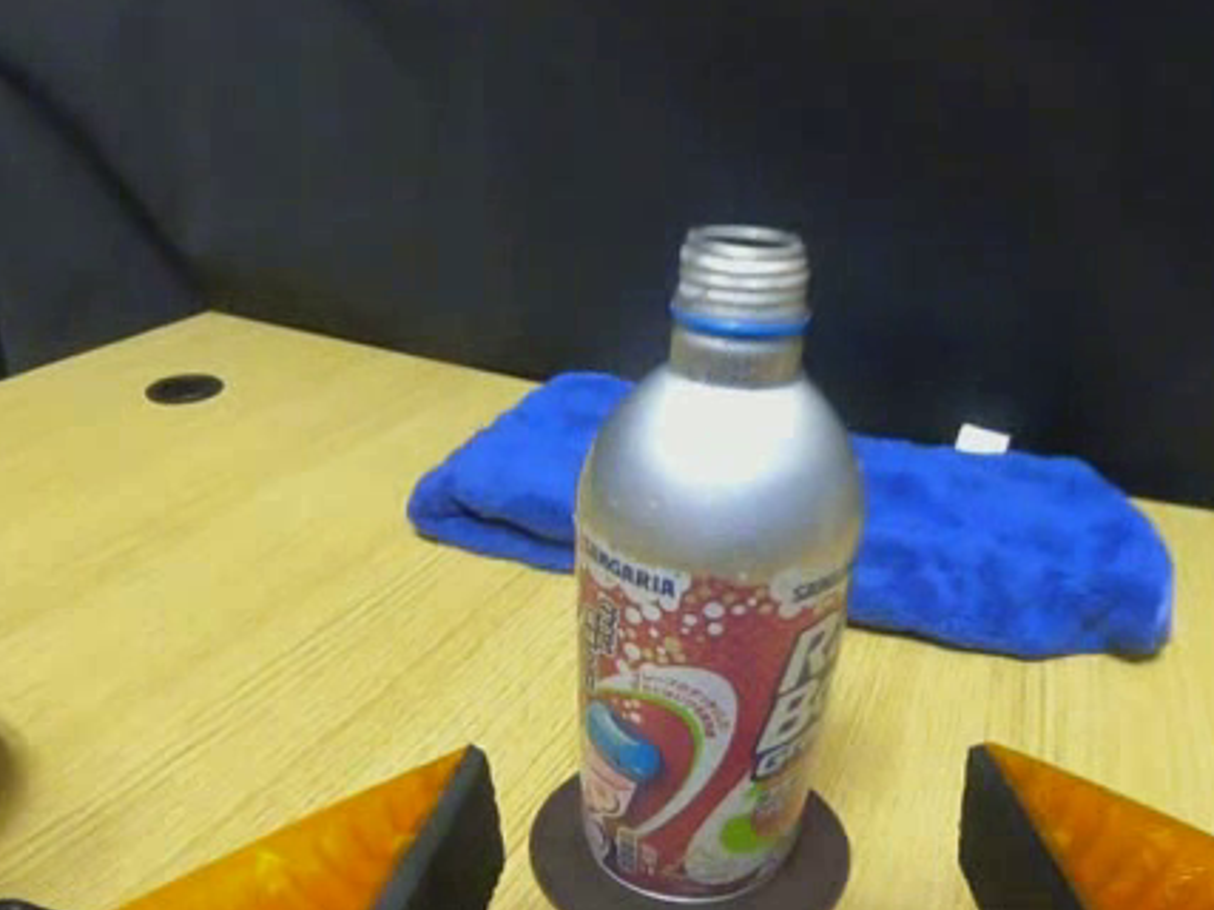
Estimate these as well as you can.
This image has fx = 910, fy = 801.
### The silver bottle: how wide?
5.0 cm.

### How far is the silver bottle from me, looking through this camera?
15.2 cm.

